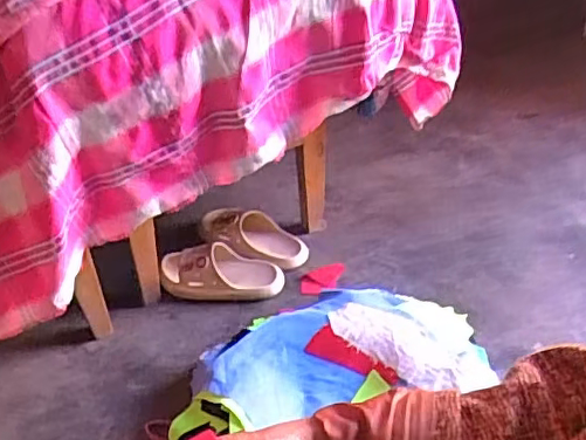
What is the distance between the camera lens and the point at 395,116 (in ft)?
4.840

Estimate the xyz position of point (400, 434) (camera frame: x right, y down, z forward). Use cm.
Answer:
(6.6, 13.3, 41.6)

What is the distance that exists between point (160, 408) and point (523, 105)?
1.102 m

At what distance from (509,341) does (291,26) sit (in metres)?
0.605

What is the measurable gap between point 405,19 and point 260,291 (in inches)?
19.72

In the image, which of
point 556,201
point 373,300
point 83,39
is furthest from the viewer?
point 556,201

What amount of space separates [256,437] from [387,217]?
96.5cm

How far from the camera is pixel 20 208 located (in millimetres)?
811

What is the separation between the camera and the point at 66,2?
29.08 inches

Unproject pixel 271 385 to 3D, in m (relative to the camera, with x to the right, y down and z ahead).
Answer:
(-0.029, 0.227, 0.916)

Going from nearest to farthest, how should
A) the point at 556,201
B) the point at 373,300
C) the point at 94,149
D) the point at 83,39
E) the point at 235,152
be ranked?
the point at 83,39
the point at 94,149
the point at 235,152
the point at 373,300
the point at 556,201

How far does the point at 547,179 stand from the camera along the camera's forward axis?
139.6cm

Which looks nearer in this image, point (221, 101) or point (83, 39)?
point (83, 39)

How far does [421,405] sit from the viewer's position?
434mm

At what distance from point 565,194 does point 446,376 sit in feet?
2.069

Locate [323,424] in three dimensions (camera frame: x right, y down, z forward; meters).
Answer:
(0.019, 0.130, 0.427)

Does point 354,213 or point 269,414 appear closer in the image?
point 269,414

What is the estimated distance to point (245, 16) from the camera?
0.829 meters

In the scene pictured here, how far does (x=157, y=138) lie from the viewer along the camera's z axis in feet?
2.757

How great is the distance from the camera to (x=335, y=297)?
3.516ft

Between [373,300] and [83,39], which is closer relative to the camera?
[83,39]

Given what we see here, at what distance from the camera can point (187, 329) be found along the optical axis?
1.134 metres

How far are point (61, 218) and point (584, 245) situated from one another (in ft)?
3.056
